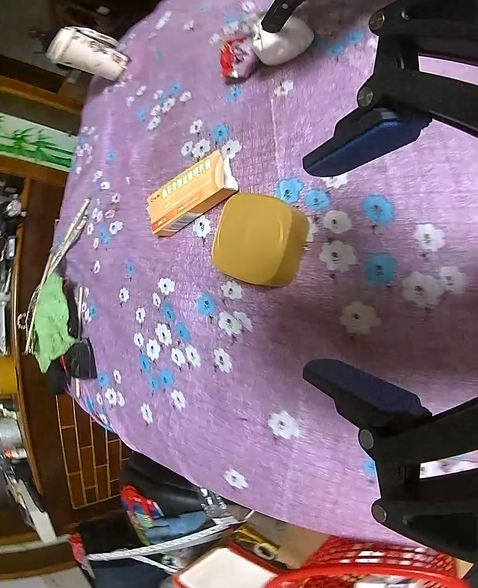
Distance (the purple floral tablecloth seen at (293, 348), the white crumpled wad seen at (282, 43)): 268 millimetres
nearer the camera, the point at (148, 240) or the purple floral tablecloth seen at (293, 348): the purple floral tablecloth seen at (293, 348)
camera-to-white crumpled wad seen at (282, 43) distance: 184 millimetres
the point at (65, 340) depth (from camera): 411 millimetres
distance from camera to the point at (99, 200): 422 millimetres
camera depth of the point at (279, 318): 220 millimetres
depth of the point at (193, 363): 275 millimetres
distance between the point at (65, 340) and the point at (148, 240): 247 millimetres
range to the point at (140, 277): 333 millimetres
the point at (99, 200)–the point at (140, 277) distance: 198 millimetres
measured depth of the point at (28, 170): 584 millimetres
